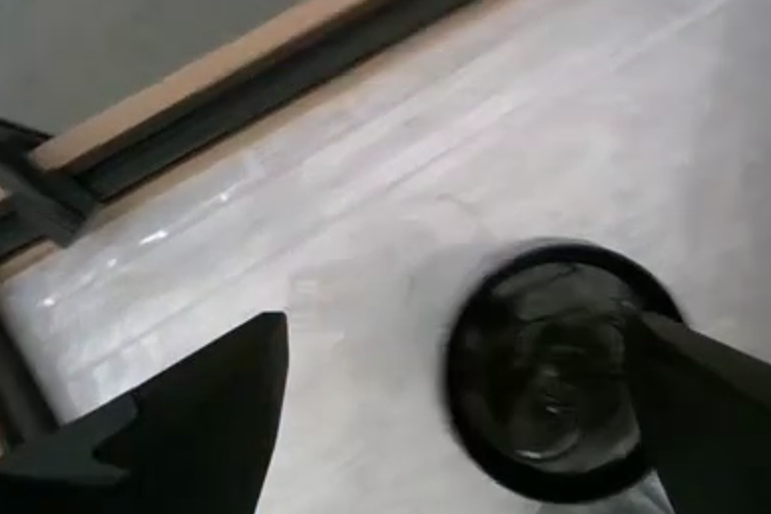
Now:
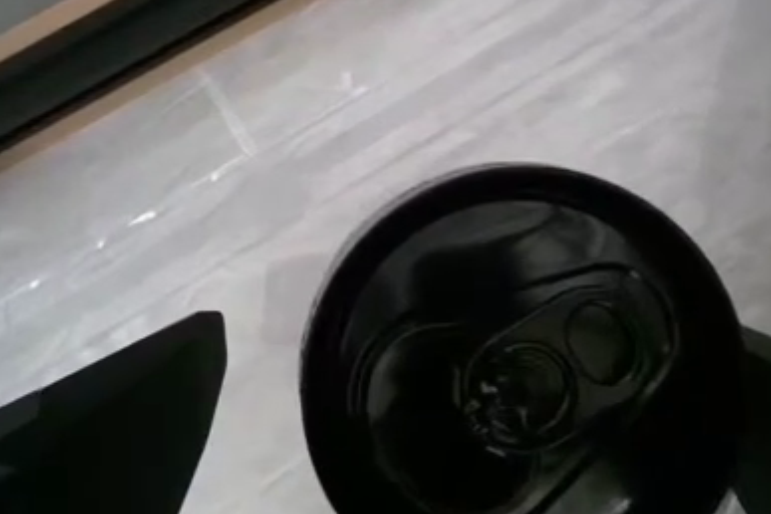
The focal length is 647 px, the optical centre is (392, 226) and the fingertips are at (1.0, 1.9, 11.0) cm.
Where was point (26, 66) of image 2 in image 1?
[152, 130]
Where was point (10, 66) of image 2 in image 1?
[139, 130]
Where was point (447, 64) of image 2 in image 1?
[472, 125]
